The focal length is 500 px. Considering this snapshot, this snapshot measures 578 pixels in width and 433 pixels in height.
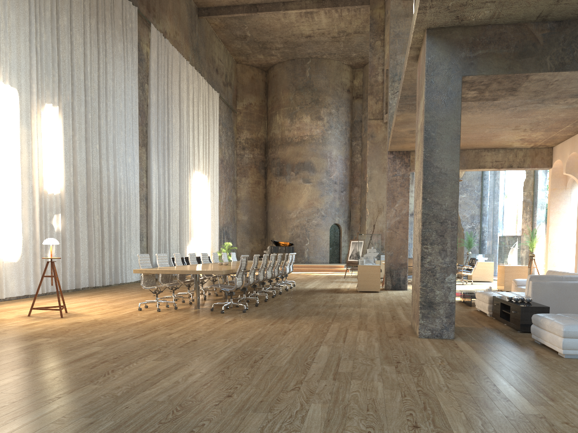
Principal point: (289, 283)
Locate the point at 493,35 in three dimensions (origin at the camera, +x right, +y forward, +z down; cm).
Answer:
(247, 599, -300)

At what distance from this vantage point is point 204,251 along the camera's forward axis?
2239 cm

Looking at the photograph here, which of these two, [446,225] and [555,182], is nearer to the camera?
[446,225]

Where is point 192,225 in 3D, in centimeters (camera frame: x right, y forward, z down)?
(-404, 2085, -245)

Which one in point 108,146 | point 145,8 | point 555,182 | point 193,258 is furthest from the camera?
point 145,8

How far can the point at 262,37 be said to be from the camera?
24464mm

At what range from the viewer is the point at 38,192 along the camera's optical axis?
1102 centimetres

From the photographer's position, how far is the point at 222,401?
3.66 m

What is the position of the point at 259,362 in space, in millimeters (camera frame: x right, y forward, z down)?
(-288, 4913, 786)

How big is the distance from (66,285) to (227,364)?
8832mm

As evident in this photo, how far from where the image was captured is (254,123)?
93.9 ft

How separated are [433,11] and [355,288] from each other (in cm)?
926

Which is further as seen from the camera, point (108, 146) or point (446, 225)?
point (108, 146)

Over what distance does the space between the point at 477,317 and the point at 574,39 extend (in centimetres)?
430

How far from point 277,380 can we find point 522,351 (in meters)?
3.01

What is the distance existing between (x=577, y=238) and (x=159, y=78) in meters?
14.0

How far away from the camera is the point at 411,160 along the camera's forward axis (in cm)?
1363

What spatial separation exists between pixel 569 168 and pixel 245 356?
10.7 metres

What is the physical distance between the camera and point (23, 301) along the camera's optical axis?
1029cm

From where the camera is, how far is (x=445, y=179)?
20.3 ft

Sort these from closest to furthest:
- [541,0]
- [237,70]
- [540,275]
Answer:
[541,0]
[540,275]
[237,70]

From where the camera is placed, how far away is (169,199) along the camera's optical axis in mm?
18364

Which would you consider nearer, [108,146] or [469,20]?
[469,20]
